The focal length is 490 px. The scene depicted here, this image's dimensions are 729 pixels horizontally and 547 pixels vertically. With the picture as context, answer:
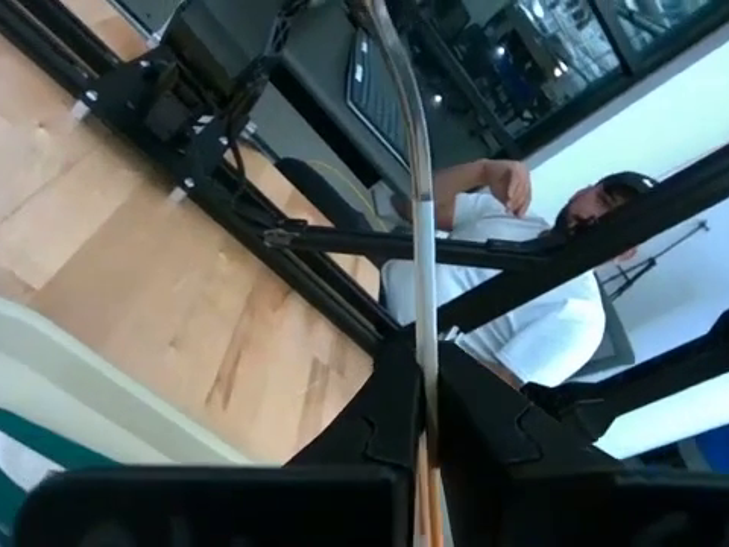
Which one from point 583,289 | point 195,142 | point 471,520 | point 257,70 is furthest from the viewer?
point 583,289

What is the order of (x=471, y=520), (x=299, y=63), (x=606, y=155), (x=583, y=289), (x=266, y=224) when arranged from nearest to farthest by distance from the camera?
(x=471, y=520), (x=266, y=224), (x=299, y=63), (x=583, y=289), (x=606, y=155)

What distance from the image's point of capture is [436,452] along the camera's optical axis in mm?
86

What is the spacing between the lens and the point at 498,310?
54.0 centimetres

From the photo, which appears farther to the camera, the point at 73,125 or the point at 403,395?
the point at 73,125

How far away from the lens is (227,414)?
15.34 inches

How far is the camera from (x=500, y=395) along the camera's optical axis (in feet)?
0.249

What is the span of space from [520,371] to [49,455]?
0.905 m

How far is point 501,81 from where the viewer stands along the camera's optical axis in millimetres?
3244

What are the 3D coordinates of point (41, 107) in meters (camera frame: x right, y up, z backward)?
(-0.266, 0.137, -0.400)

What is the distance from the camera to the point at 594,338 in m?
1.032

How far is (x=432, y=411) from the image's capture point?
0.285 ft

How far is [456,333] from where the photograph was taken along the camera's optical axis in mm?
563

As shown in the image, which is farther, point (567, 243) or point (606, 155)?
point (606, 155)

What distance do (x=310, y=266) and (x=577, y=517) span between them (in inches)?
21.20

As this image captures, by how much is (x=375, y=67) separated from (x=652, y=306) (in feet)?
9.176

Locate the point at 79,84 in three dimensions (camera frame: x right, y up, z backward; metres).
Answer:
(-0.252, 0.167, -0.430)

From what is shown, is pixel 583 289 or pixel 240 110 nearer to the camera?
pixel 240 110

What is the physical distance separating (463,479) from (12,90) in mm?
466

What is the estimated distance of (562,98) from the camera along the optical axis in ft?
10.414

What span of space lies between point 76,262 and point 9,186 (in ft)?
0.224

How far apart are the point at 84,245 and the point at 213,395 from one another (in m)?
0.150

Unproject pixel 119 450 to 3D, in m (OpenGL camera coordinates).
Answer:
(-0.154, -0.111, -0.304)
